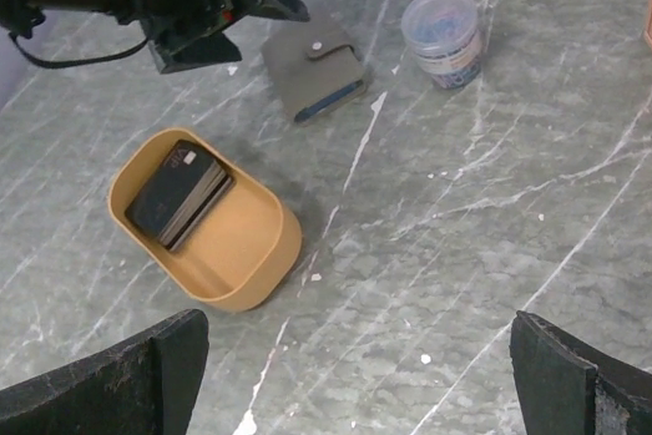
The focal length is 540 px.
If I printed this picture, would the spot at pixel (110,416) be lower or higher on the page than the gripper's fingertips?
lower
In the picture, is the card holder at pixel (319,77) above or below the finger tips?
above
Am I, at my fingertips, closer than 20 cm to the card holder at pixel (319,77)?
no
